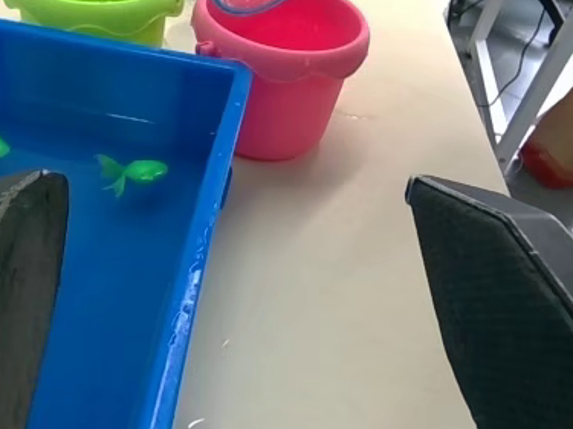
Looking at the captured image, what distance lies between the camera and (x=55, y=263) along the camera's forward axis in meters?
0.09

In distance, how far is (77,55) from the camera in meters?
0.31

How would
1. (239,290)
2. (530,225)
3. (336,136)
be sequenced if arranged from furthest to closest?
1. (336,136)
2. (239,290)
3. (530,225)

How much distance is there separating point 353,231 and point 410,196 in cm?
25.0

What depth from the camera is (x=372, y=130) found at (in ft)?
1.42

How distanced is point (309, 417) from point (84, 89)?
20.9 centimetres

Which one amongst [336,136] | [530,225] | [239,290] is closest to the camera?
[530,225]

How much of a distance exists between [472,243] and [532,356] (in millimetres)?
17

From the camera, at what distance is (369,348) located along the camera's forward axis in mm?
290

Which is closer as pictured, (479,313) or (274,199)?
(479,313)

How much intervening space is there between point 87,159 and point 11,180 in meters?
0.27

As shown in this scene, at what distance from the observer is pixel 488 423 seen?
3.15 inches

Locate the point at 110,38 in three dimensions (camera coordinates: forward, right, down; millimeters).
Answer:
(316, -97, -97)

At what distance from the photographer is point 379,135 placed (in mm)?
431

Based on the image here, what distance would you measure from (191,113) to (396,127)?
0.567 feet

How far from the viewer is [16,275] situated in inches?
2.61

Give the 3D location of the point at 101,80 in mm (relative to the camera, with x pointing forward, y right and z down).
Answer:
(322, -104, -75)

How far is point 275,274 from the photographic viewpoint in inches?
12.33

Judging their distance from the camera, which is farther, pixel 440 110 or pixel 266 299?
pixel 440 110

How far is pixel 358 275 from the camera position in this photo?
0.33 m

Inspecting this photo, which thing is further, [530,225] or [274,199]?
[274,199]

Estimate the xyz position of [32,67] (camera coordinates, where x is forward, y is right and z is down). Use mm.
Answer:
(321, -144, -83)

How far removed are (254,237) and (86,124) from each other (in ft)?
0.39
